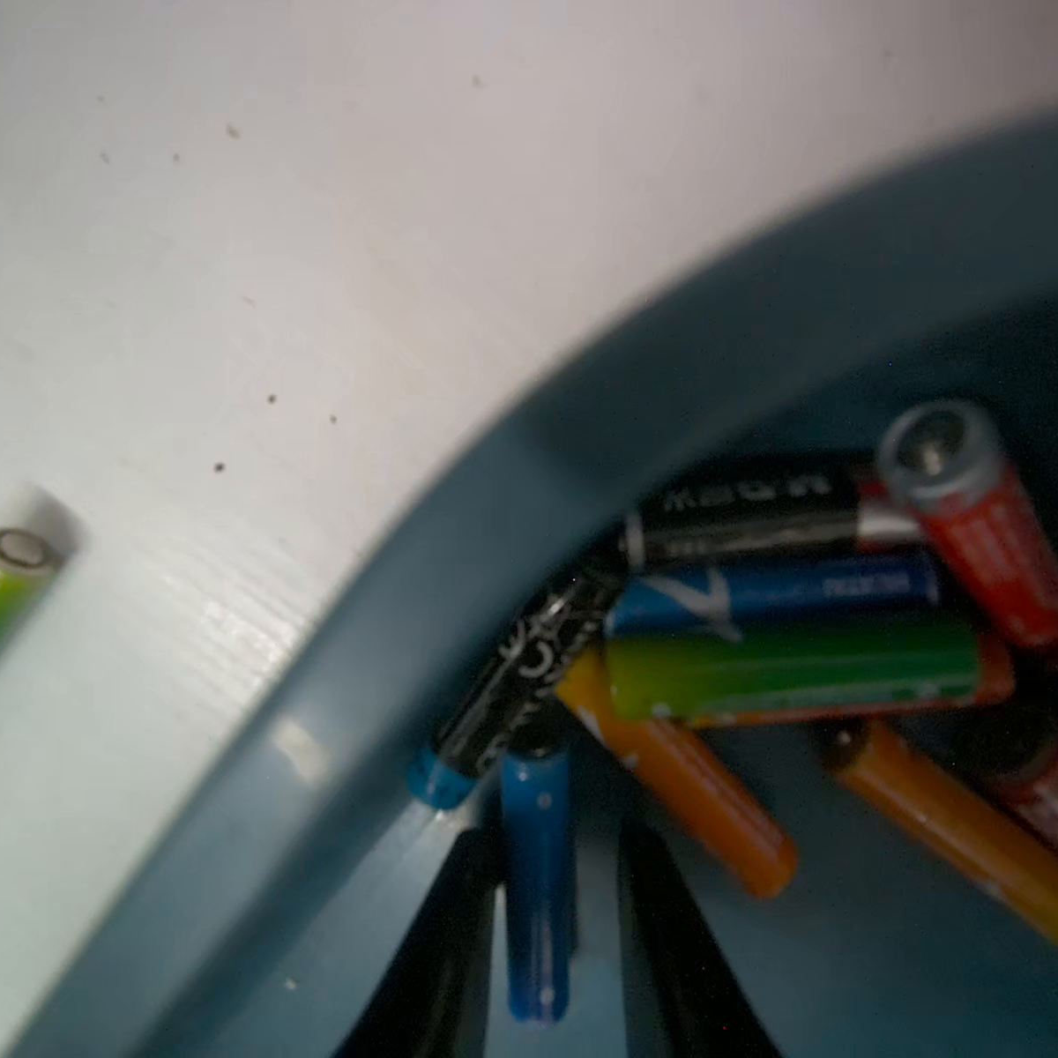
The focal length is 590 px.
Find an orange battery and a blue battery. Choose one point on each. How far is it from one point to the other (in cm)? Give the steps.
Orange battery: pixel (659, 751), depth ≈ 8.2 cm
Blue battery: pixel (701, 597), depth ≈ 7.6 cm
Gap across the image ≈ 2.1 cm
Depth gap = 8.2 - 7.6 = 0.6 cm
Distance = √(gap across the image² + depth gap²) = √(2.1² + 0.6²) = 2.2 cm
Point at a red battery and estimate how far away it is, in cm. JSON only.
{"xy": [942, 460], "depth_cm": 6.0}
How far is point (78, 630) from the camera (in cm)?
9.7
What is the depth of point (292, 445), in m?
0.088
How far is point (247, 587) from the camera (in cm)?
9.3
